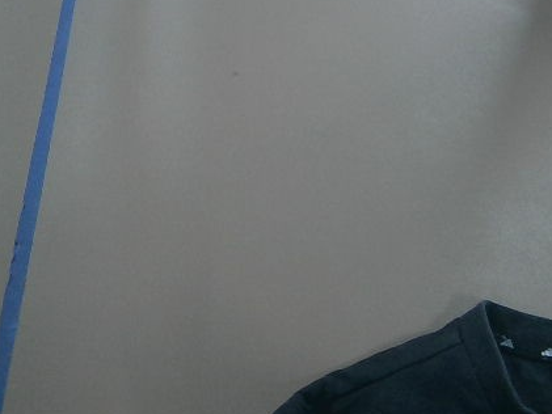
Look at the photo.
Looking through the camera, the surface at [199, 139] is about 38.5 cm away.
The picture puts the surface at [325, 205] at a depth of 36.1 cm.
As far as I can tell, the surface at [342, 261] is 34.4 cm from the camera.
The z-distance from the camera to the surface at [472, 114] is 39.1 cm.
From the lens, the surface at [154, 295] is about 33.6 cm away.
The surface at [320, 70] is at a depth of 41.1 cm.
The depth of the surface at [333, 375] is 30.7 cm.
